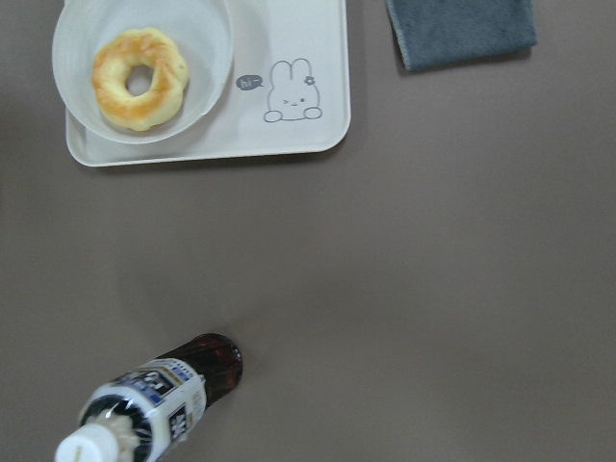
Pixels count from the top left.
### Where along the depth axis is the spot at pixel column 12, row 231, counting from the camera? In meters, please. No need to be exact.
0.50

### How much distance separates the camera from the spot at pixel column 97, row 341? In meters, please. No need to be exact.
0.48

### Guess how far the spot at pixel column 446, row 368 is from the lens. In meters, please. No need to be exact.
0.42

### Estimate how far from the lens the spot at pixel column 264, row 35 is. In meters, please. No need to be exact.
0.46

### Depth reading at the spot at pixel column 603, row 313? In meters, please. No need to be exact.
0.40

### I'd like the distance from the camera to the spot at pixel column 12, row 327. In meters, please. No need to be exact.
0.50

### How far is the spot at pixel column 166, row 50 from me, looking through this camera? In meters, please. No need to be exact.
0.45

